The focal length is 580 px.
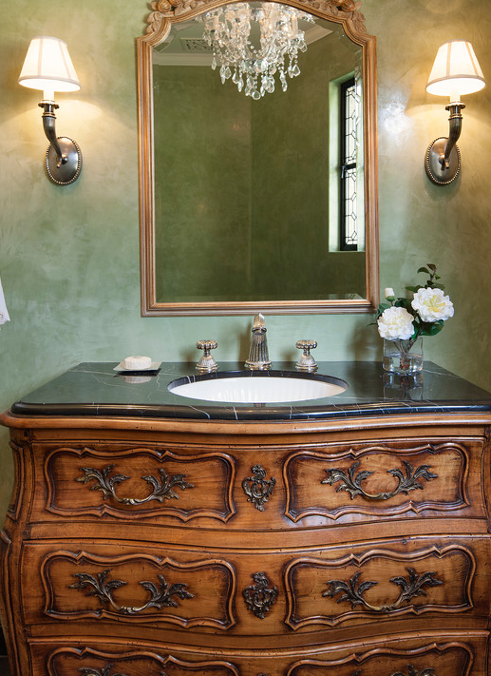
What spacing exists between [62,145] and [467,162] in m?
1.36

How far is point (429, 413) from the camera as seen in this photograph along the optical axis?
4.25ft

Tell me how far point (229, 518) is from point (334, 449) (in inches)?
11.2

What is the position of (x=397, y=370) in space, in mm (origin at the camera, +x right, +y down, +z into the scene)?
(448, 98, 1684)

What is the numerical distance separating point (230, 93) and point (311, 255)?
23.1 inches

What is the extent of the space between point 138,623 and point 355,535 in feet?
1.80

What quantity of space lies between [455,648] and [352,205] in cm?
137

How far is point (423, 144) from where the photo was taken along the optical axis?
1996 mm

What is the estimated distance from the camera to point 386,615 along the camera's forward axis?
129 cm

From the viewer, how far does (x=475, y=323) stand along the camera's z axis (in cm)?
200

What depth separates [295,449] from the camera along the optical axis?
1262mm

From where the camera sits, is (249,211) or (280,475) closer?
(280,475)

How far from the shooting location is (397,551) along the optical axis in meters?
1.28

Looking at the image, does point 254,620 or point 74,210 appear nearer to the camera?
point 254,620

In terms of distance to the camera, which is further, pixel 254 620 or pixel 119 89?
pixel 119 89

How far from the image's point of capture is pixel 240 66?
6.49ft

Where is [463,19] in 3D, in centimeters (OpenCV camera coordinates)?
(73, -105, 200)

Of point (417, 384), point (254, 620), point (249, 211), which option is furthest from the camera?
point (249, 211)

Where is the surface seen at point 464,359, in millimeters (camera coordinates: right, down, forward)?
(771, 80, 2004)

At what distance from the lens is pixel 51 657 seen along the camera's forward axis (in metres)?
1.33

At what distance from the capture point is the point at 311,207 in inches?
77.3

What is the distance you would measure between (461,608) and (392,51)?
68.1 inches

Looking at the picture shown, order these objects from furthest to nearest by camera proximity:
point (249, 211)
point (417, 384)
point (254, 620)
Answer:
point (249, 211) > point (417, 384) > point (254, 620)
